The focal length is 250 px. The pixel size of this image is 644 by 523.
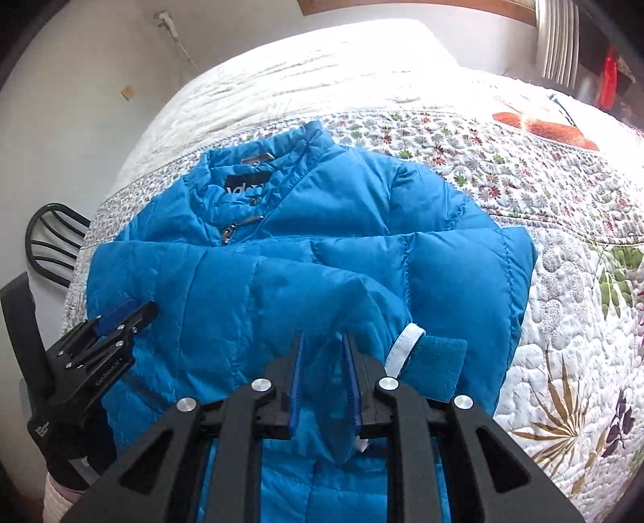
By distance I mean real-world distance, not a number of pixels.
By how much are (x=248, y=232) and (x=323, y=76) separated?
0.35 meters

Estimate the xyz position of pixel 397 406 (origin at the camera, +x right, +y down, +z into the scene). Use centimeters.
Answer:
(2.3, 4.0, 6.4)

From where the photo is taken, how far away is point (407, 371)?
11.6cm

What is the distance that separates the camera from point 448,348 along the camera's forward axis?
11.0 centimetres

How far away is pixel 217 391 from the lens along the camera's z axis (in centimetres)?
15.1

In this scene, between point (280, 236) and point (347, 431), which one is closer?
point (347, 431)

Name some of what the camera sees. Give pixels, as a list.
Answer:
- black chair [52, 241]
- orange-patterned pillow [539, 124]

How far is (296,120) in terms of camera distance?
0.952 feet

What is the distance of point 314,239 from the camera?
0.19m

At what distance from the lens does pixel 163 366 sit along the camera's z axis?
0.564 ft

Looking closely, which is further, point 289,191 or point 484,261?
point 289,191

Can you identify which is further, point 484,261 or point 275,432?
point 484,261

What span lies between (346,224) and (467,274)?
99 millimetres

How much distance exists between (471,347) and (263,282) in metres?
0.13

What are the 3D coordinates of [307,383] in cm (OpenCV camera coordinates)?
(-0.9, 6.5, 13.5)

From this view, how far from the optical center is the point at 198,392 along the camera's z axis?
15.4cm

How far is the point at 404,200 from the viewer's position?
177mm

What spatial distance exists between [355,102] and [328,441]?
1.225 feet
